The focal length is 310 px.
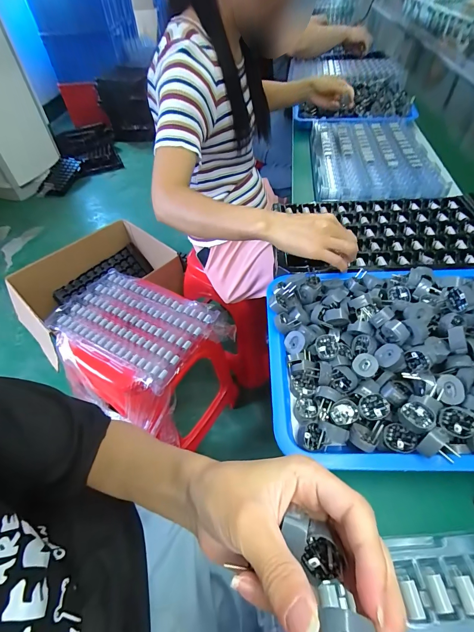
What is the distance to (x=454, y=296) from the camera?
13.62 inches

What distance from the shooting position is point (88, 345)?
0.733m

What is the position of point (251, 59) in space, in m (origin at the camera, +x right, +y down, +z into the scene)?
(0.033, -0.575, 0.688)

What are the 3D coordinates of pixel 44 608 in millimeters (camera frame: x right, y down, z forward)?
(-154, 235, 246)

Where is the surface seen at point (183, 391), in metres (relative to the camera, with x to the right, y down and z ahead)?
(-0.218, 0.306, 1.237)

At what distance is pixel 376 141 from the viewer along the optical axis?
70.5cm

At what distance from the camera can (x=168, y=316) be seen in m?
0.769

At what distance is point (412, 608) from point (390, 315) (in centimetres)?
24.8

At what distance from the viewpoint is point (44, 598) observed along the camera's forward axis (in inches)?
9.69

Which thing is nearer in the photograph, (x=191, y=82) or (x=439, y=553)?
(x=439, y=553)

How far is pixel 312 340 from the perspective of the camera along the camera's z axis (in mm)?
377

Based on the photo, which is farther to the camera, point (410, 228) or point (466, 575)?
point (410, 228)

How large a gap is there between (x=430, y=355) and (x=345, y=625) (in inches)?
10.38

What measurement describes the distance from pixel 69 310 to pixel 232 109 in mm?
618

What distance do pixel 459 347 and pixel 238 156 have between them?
0.621 m

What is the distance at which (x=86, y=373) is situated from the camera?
71.8cm

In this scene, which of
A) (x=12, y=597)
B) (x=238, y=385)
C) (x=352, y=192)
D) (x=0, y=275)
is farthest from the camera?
(x=0, y=275)

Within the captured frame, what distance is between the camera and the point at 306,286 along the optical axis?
41.1 centimetres

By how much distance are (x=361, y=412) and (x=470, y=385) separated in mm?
110

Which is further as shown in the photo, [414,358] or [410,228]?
[410,228]

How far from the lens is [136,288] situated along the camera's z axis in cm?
84.3

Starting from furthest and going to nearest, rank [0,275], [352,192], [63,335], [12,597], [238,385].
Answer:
1. [0,275]
2. [238,385]
3. [63,335]
4. [352,192]
5. [12,597]

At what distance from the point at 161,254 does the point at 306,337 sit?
3.560ft
